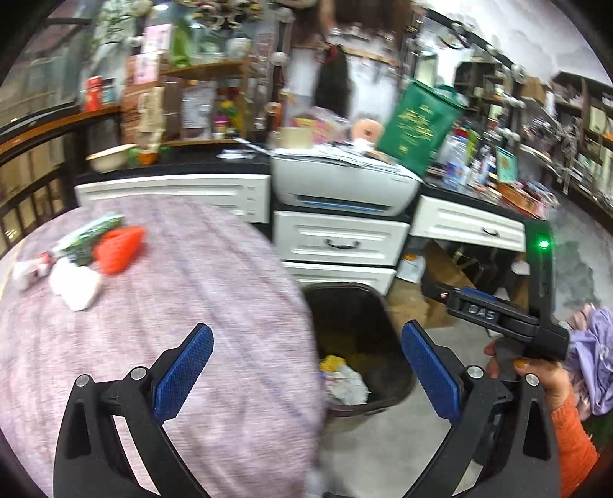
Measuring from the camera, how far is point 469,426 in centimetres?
4.0

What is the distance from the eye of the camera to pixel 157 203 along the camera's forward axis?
16.82 inches

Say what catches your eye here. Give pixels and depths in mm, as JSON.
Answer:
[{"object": "tablecloth", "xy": [161, 290], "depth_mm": 239}]

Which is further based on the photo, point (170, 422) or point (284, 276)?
point (284, 276)

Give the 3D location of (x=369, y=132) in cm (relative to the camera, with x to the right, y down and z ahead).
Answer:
(25.6, -51.3, 84.7)

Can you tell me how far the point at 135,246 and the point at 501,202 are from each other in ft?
3.977

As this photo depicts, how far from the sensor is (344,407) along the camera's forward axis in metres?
0.303

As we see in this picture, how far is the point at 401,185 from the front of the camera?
604 millimetres

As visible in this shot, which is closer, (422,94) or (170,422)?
(170,422)

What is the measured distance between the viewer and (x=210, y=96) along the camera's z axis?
25.04 inches

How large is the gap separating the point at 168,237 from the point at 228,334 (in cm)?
21.8

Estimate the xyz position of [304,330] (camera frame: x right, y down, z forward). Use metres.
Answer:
(-0.003, 0.072, 0.226)

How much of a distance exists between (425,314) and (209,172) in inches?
40.76

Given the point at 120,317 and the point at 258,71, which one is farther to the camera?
the point at 258,71

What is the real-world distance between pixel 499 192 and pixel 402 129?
664 millimetres

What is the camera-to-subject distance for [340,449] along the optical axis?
61.8cm

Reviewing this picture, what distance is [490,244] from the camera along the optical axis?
795 millimetres

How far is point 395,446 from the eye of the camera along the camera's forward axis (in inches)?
24.43
